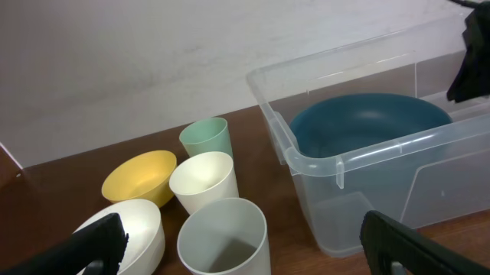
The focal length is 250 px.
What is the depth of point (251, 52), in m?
0.564
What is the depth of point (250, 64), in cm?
57.6
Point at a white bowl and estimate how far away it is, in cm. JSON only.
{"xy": [138, 211], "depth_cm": 32.6}
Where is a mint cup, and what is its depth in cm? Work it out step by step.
Pixel: (204, 130)
Endpoints: (179, 137), (229, 137)
Apparent size = 229 - 179 = 50 px
Physical size ≈ 7.7 cm
Distance = focal length × physical size / apparent size = 250 × 7.7 / 50 = 38.5 cm
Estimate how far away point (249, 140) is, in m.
0.485
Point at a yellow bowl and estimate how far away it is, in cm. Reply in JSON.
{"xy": [136, 180], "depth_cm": 43.0}
